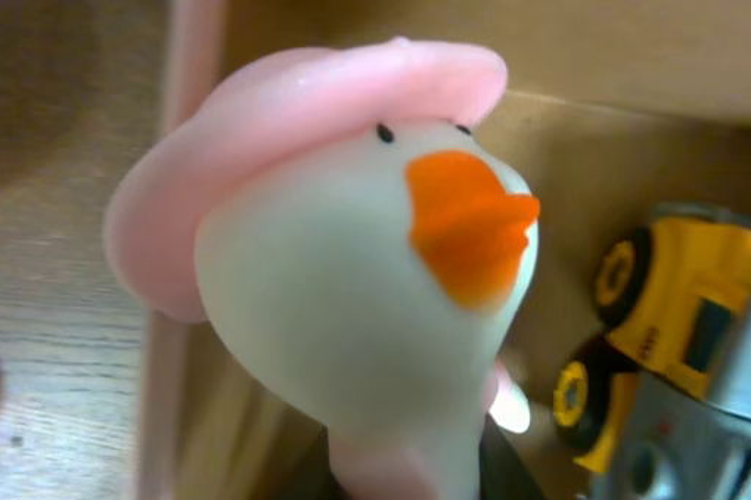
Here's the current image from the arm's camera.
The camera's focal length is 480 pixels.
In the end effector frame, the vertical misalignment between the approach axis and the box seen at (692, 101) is 5.4 centimetres up.
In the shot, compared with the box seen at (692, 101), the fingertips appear lower.
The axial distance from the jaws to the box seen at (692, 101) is 10.3 centimetres.
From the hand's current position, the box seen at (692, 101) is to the right.
